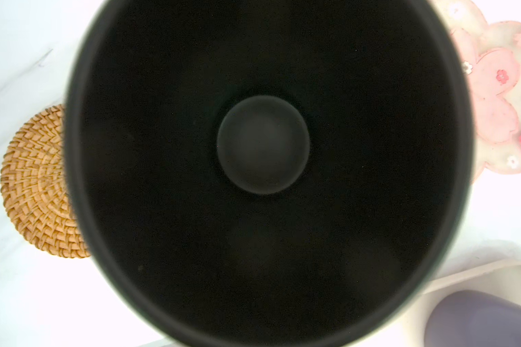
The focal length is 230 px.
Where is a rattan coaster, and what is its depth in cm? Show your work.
Pixel: (34, 184)
Endpoints: (26, 122), (51, 254)
Size in pixels = sqrt((51 - 26)**2 + (254 - 122)**2) = 134 px
Physical size ~ 9.2 cm
Depth = focal length * physical size / size in pixels = 230 * 9.2 / 134 = 15.8 cm
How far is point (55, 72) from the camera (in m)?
0.176
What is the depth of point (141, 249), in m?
0.057
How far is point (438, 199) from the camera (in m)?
0.055
